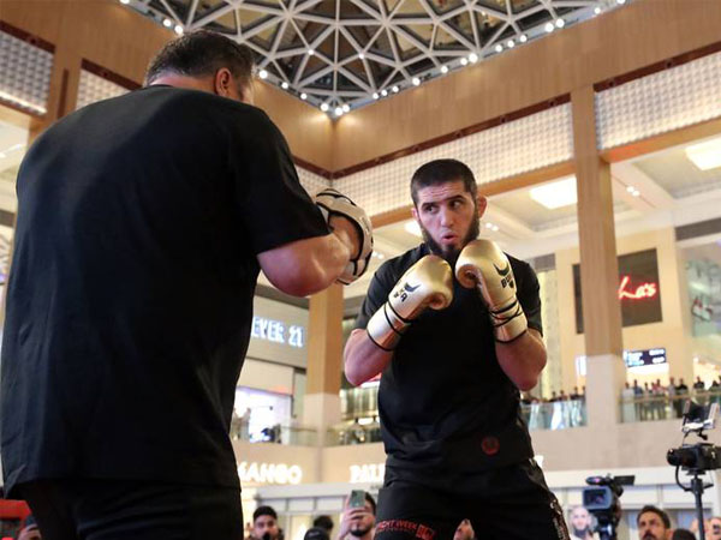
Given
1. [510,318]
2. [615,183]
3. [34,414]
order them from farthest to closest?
1. [615,183]
2. [510,318]
3. [34,414]

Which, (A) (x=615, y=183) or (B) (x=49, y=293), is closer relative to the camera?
(B) (x=49, y=293)

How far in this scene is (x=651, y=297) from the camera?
22.9 meters

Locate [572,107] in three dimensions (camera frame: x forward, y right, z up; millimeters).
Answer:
(17375, 4558, 3499)

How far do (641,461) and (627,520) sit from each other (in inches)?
66.0

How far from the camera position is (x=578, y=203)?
17.3 m

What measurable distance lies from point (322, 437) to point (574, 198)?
9291mm

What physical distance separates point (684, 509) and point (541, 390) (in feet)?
40.0

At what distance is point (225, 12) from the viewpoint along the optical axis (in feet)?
64.2

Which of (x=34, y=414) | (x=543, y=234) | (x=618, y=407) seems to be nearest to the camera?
(x=34, y=414)

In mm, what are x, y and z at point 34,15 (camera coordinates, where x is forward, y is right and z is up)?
(15781, -6368, 4984)

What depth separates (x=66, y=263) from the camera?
137 cm

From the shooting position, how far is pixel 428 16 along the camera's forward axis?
66.7 ft

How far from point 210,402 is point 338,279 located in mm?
480

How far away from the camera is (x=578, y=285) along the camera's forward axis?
955 inches

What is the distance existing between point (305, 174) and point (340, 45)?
13.7 ft

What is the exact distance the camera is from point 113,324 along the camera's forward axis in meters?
1.32

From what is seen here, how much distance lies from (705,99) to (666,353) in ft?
28.8

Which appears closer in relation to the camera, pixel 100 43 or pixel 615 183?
pixel 100 43

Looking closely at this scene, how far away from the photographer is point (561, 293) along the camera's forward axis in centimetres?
2447

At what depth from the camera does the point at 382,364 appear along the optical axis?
8.25 ft

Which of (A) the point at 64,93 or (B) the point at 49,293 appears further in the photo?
(A) the point at 64,93

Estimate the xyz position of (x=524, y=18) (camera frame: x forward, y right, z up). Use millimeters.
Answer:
(19531, 3962, 6081)
